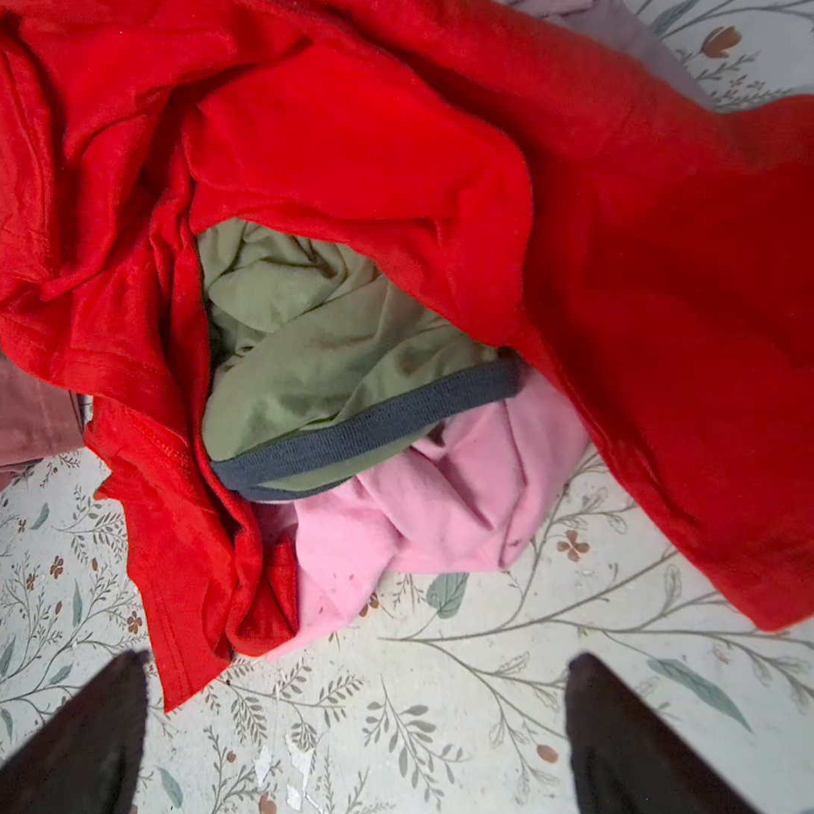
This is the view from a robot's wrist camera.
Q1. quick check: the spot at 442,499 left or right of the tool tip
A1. right

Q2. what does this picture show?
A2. a rumpled pile of red, green and pink clothes lies on a white surface with a leafy floral pattern, with two dark gripper tips at the bottom.

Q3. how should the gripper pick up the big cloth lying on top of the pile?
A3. pinch a loose edge and lift slowly

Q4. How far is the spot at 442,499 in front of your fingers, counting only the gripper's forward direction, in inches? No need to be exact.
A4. approx. 5 inches

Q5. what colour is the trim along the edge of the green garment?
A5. the trim is a dark bluish grey.

